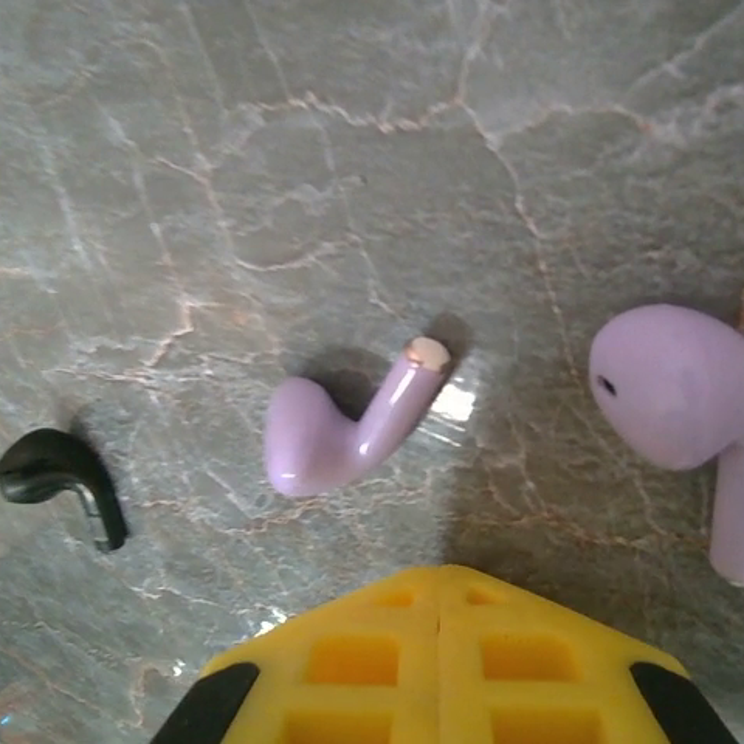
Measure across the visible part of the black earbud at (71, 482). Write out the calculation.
Physical size ≈ 2.6 cm
Edges: (9, 449), (121, 509)
Apparent size = sqrt((121 - 9)^2 + (509 - 449)^2) = 127 px
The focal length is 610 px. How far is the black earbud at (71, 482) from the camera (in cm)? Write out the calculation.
Distance = focal length * physical size / apparent size = 610 * 2.6 / 127 = 12.5 cm
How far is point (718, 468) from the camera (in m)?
0.063
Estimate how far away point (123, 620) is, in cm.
16.3
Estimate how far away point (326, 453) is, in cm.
8.1
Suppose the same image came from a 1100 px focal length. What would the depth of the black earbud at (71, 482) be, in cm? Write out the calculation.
Distance = focal length * physical size / apparent size = 1100 * 2.6 / 127 = 22.5 cm
